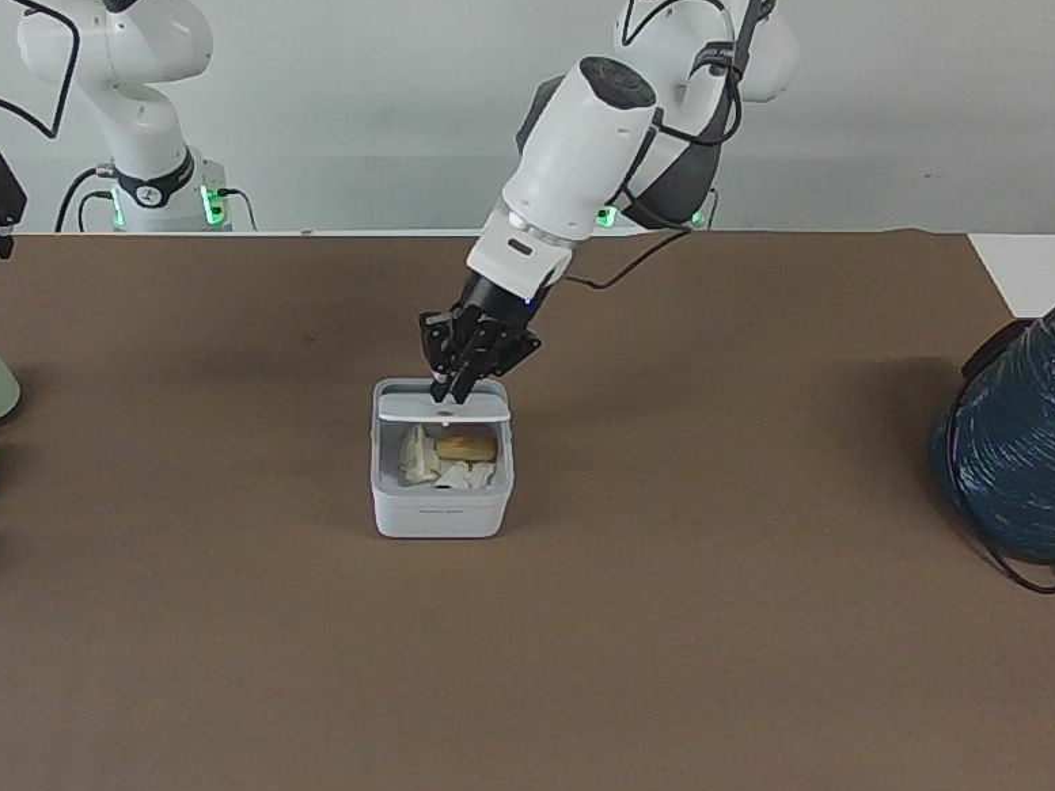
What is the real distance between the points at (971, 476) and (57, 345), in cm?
113.1
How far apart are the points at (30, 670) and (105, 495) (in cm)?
20.7
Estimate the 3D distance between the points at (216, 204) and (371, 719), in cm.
90.0
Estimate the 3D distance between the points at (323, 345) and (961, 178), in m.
1.783
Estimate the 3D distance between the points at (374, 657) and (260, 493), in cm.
23.9
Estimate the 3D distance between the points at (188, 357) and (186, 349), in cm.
1.3
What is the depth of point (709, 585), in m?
0.927
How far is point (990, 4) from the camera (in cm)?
166.6
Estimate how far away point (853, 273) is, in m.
1.208
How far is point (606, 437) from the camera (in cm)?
104.0
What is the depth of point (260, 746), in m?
0.819
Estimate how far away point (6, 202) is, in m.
0.663
